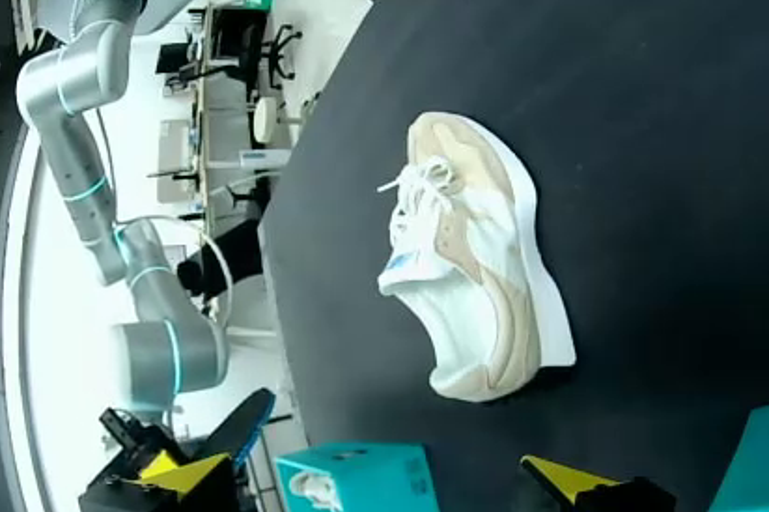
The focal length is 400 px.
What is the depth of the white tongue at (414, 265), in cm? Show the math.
Physical size: about 5.0 cm
Endpoints: (379, 275), (442, 258)
Apparent size = sqrt((442 - 379)^2 + (275 - 258)^2) = 65 px
Depth = focal length * physical size / apparent size = 400 * 5.0 / 65 = 30.8 cm
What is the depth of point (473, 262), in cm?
28.4
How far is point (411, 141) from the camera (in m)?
0.371
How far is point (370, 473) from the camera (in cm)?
48.2
